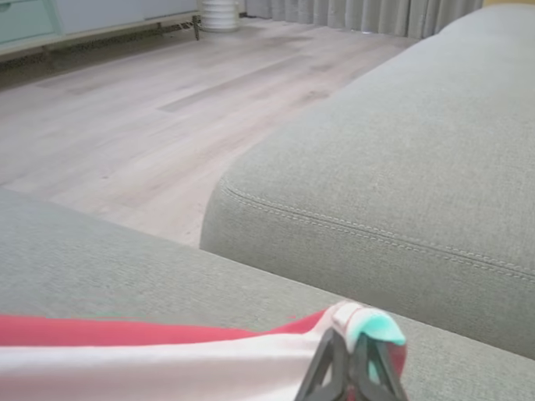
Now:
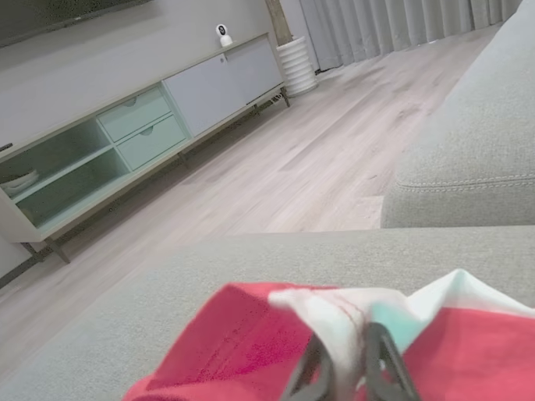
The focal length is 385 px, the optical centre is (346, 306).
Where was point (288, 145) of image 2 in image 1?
[180, 83]
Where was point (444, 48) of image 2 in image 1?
[373, 43]
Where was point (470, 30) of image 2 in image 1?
[403, 35]
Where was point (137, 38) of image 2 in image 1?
out of view
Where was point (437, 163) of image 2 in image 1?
[269, 175]
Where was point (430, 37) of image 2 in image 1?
[364, 27]
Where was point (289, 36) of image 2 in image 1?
out of view
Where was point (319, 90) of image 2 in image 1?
[237, 35]
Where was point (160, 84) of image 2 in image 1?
out of view
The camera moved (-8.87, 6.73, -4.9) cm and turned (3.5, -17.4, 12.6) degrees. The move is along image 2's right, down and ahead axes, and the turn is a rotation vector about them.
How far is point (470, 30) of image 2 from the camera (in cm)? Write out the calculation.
In image 1: (403, 35)
Lens distortion: too large to triangulate
Depth by eye ≈ 295.5 cm
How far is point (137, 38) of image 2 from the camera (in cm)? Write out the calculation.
In image 1: out of view, so can't triangulate
Depth by eye ≈ 215.9 cm
